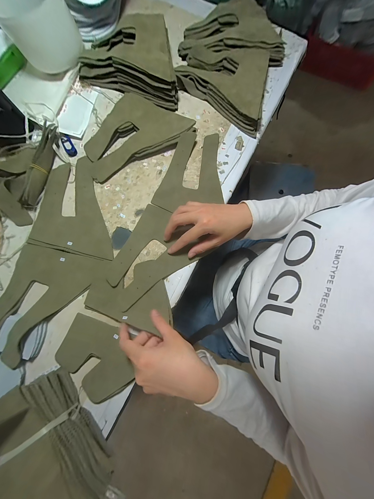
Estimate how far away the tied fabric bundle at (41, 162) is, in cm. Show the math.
Endpoints: (56, 127), (24, 208)
Physical size ≈ 16.3 cm
Apparent size = √((56 − 24)² + (208 − 127)²) = 87 px
Focal length ≈ 180 px
Depth = focal length × physical size ÷ apparent size = 180 × 16.3 ÷ 87 = 33.7 cm
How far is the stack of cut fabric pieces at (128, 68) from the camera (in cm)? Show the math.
Endpoints: (78, 69), (174, 69)
Physical size ≈ 19.6 cm
Apparent size = 174 − 78 = 96 px
Depth = focal length × physical size ÷ apparent size = 180 × 19.6 ÷ 96 = 36.8 cm
